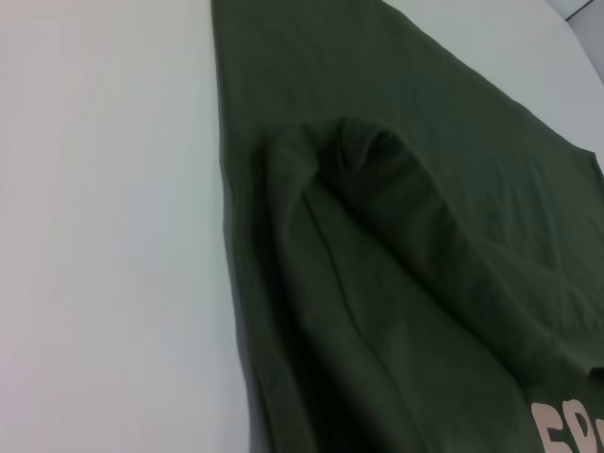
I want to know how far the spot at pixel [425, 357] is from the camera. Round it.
It's roughly 10 in from the lens.

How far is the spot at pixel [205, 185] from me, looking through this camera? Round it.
Somewhere near 9 in.

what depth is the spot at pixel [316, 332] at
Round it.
It's roughly 9 in from the lens.

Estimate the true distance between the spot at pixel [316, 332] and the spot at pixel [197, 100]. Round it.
~5 in

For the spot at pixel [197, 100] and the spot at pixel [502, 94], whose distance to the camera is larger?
The spot at pixel [502, 94].

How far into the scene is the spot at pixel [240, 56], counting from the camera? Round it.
12 in from the camera.

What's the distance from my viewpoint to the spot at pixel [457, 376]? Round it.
It's about 11 in away.

